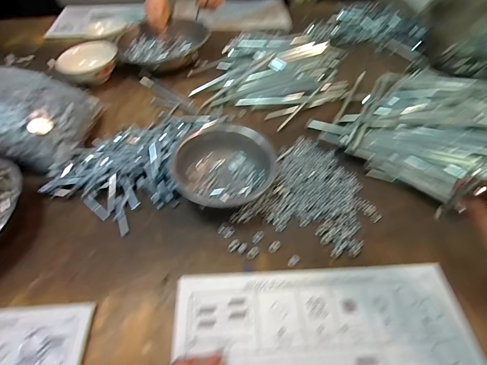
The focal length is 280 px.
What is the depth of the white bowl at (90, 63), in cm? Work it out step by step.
Edge pixels: (55, 62), (115, 62)
Physical span ≈ 16.1 cm
Span in pixels = 115 − 55 = 60 px
Distance from the camera = focal length × physical span ÷ span in pixels = 280 × 16.1 ÷ 60 = 75.1 cm
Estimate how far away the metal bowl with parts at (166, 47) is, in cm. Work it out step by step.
Edge pixels: (116, 45), (210, 33)
Physical span ≈ 26.8 cm
Span in pixels = √((210 − 116)² + (45 − 33)²) = 95 px
Distance from the camera = focal length × physical span ÷ span in pixels = 280 × 26.8 ÷ 95 = 79.0 cm
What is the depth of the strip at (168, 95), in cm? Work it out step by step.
Edge pixels: (140, 78), (197, 112)
Physical span ≈ 16.7 cm
Span in pixels = √((197 − 140)² + (112 − 78)²) = 66 px
Distance from the camera = focal length × physical span ÷ span in pixels = 280 × 16.7 ÷ 66 = 70.8 cm
